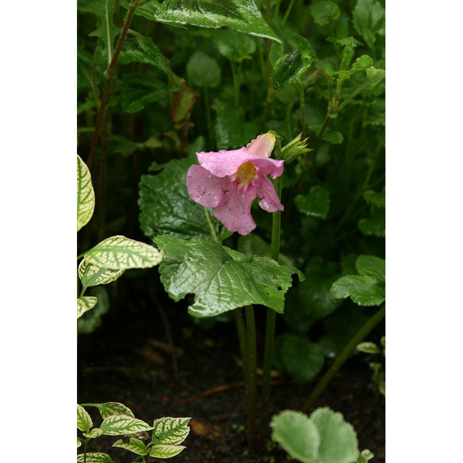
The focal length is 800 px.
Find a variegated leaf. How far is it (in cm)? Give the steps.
Location: (122, 254)
Edges: (85, 253), (161, 255)
Size in the image = √((161 - 85)² + (255 - 253)²) = 76 px
Actual size ≈ 4.9 cm
Depth = focal length × actual size / size in the image = 800 × 4.9 / 76 = 51.6 cm
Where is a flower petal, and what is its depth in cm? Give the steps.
Location: (223, 161)
Edges: (199, 164), (249, 158)
Size in the image = √((249 - 199)² + (164 - 158)²) = 50 px
Actual size ≈ 3.4 cm
Depth = focal length × actual size / size in the image = 800 × 3.4 / 50 = 54.4 cm
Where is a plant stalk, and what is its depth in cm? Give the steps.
Location: (344, 358)
Edges: (301, 410), (384, 305)
Size in the image = √((384 - 301)² + (410 - 305)²) = 134 px
Actual size ≈ 11.7 cm
Depth = focal length × actual size / size in the image = 800 × 11.7 / 134 = 69.9 cm
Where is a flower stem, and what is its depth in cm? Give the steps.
Location: (269, 322)
Edges: (263, 440), (279, 179)
Size in the image = √((279 - 263)² + (440 - 179)²) = 261 px
Actual size ≈ 22.0 cm
Depth = focal length × actual size / size in the image = 800 × 22.0 / 261 = 67.4 cm
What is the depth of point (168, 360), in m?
0.889
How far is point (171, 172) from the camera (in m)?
0.770
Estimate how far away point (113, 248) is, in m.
0.522
